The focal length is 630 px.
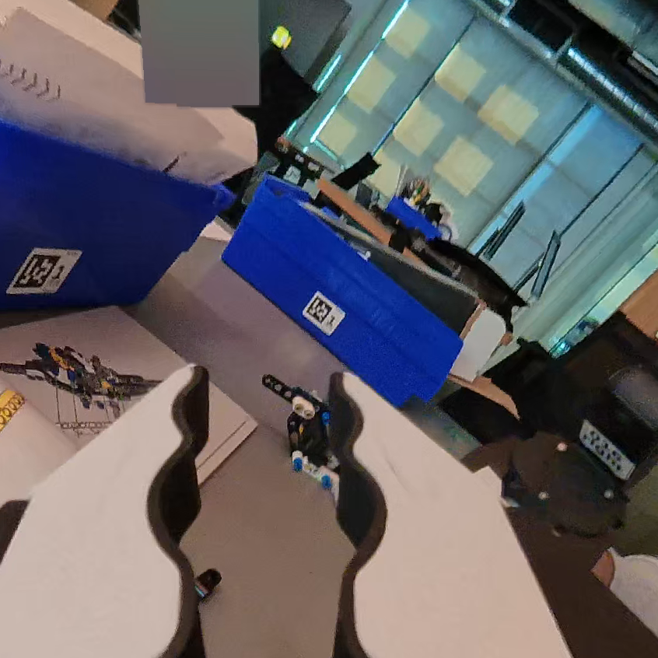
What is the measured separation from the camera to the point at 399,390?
702 millimetres

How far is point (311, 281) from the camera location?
70.4 centimetres

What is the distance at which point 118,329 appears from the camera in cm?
39.3

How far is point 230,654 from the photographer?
0.734 feet

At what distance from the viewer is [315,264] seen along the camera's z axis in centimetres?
69.7

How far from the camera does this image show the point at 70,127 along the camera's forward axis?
28.0 cm

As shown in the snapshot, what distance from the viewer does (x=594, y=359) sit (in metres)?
2.600
